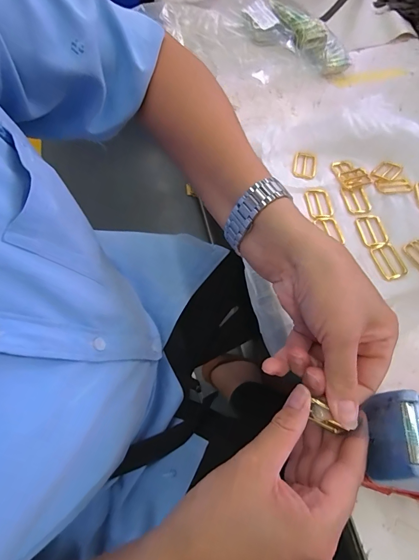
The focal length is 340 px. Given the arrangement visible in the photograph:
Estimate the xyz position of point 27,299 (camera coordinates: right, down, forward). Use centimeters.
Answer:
(-11.8, 1.3, 22.1)

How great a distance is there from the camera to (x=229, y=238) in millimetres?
285

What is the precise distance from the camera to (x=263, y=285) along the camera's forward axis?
378mm

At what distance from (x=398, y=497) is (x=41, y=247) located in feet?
1.14

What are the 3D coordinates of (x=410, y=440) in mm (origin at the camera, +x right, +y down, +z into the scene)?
(136, 108, 222)

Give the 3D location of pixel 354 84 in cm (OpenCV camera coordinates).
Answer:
(24.5, -32.9, 55.8)

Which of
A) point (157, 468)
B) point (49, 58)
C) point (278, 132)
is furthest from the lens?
point (278, 132)

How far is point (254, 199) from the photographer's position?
259 millimetres

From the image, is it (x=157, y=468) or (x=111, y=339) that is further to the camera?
(x=157, y=468)

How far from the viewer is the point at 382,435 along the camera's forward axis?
247mm

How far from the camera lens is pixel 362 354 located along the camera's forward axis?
253 millimetres

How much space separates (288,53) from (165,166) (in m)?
0.93

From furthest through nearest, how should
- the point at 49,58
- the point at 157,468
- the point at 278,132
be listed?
1. the point at 278,132
2. the point at 157,468
3. the point at 49,58

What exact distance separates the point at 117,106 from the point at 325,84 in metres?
0.42

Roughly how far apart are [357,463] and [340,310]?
107 millimetres

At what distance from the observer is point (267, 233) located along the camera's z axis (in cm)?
25.2

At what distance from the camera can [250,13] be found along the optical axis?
0.57 meters

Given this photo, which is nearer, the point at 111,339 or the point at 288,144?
the point at 111,339

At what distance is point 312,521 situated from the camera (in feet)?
0.65

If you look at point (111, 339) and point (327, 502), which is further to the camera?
point (111, 339)

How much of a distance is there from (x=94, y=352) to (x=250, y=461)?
144 millimetres

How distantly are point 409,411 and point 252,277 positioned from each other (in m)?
0.21

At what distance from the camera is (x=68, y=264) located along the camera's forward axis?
0.25 meters
